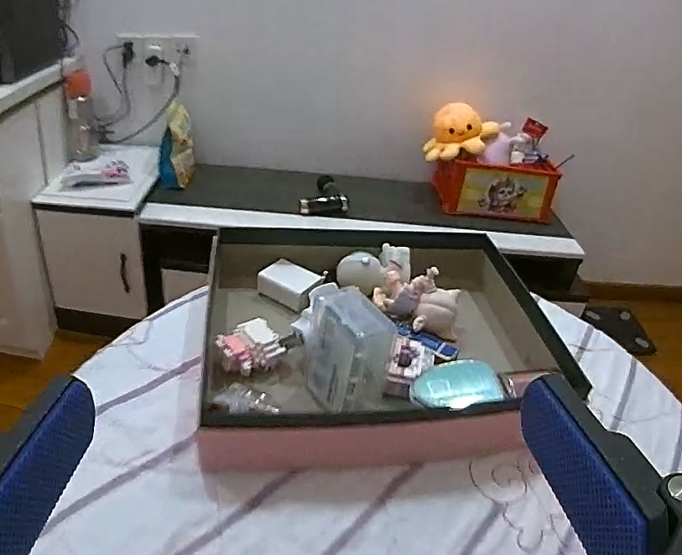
Could you estimate how far the surface at (98, 473) is from the camera (cm)? Answer: 30 centimetres
Which one is more distant from the lens: the surface at (270, 12) or the surface at (304, 390)? Answer: the surface at (270, 12)
Hey, which is nearer the camera, the surface at (88, 2) or the surface at (158, 494)? Answer: the surface at (158, 494)
Let me know whether the surface at (66, 369) is farther from the camera than 280 centimetres. Return a boolean. Answer: false
What distance separates the surface at (88, 2) from the surface at (270, 12) (cm)? Answer: 55 centimetres
In the actual world, the surface at (66, 369) is how far from the surface at (158, 494) (cm)? Answer: 118 centimetres
Distance from camera to the surface at (96, 486): does it exceed 70 centimetres? Return a boolean. Answer: false
